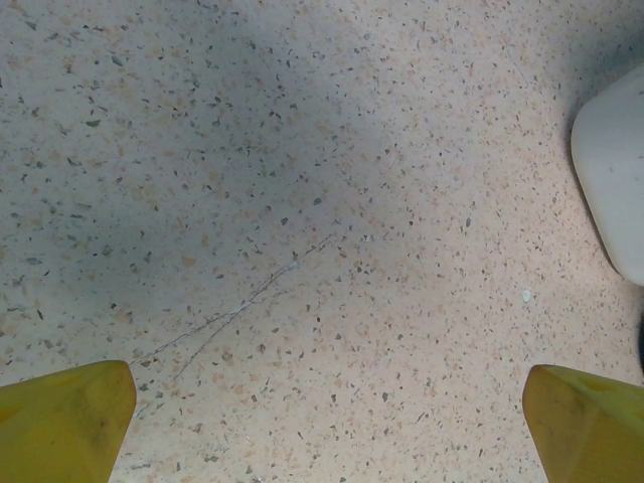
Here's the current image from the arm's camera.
Input: Range to the spot at (37, 459)?
Output: 6.5 centimetres
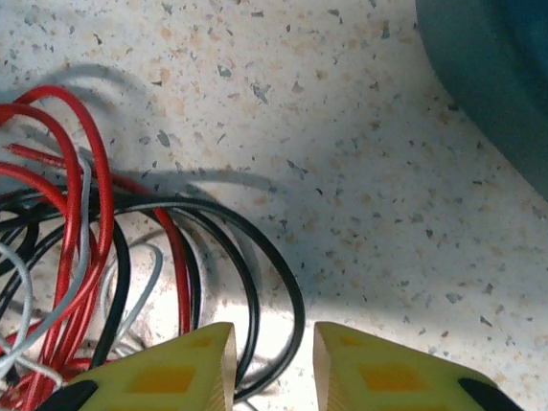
Input: Range to the spot at (134, 360)?
Output: 7.2 centimetres
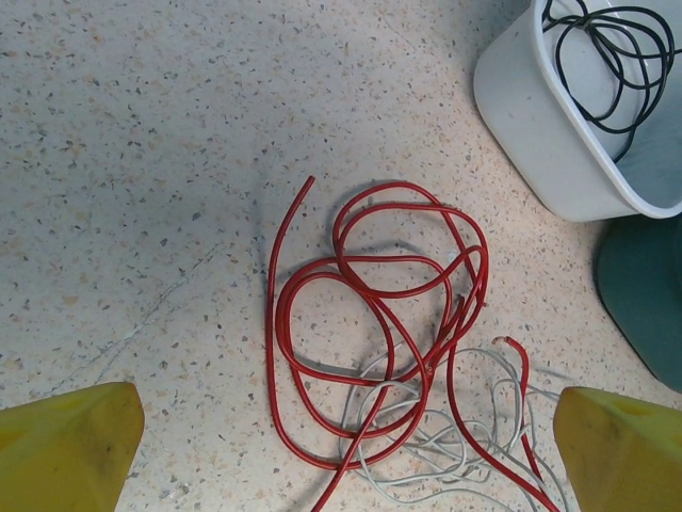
Input: Range to the spot at (304, 257)?
Output: 21.3 centimetres
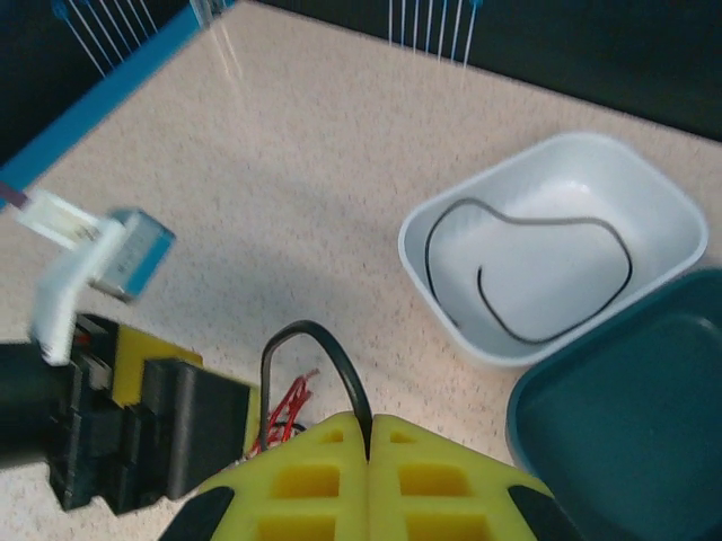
Input: Range to the spot at (660, 205)?
Output: 39.6 centimetres
